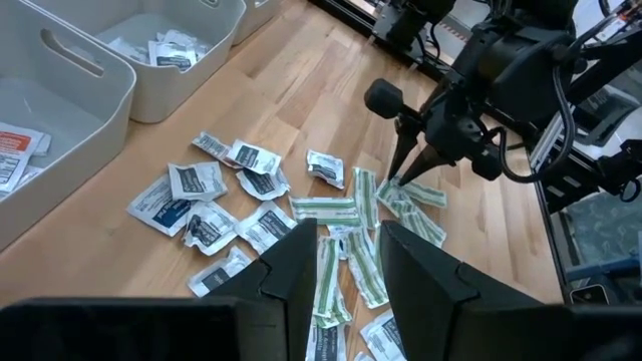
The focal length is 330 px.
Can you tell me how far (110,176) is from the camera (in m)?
0.288

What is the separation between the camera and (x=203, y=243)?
0.283 metres

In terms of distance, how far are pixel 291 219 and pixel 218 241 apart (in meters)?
0.082

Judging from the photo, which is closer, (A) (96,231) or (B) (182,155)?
(A) (96,231)

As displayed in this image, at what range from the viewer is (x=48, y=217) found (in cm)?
24.9

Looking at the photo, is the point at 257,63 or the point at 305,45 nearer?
the point at 257,63

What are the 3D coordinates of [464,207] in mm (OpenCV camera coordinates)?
(216, 36, 493)

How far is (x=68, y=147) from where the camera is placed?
0.937 feet

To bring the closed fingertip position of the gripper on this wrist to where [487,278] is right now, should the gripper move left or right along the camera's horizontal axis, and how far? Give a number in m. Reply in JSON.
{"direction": "right", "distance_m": 0.024}

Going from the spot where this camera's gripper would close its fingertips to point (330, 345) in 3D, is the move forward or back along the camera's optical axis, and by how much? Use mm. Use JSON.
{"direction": "forward", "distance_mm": 174}

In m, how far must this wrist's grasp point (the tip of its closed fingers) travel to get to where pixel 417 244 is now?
0.028

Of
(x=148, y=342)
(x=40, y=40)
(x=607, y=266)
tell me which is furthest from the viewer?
(x=607, y=266)

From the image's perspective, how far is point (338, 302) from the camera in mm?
311

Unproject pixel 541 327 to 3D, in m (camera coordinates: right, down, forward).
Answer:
(0.027, 0.018, 0.040)

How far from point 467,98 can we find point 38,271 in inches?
16.59

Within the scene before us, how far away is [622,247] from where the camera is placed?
2.120 meters

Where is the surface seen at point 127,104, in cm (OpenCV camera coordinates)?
(-16.1, -6.5, 26.6)

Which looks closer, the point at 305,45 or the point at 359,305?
the point at 359,305

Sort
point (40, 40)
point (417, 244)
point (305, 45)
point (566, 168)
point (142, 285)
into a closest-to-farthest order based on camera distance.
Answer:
point (417, 244) < point (142, 285) < point (40, 40) < point (305, 45) < point (566, 168)

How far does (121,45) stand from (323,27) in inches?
15.09

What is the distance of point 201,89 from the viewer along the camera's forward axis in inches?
15.66

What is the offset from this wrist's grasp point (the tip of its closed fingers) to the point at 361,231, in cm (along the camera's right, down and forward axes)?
(3.4, 3.6, 26.7)

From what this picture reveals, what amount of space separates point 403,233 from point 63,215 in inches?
11.01

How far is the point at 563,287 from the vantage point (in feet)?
1.573

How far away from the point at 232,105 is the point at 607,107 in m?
2.733

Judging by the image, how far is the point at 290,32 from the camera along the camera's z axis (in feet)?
1.879

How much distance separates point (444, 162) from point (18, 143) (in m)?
0.425
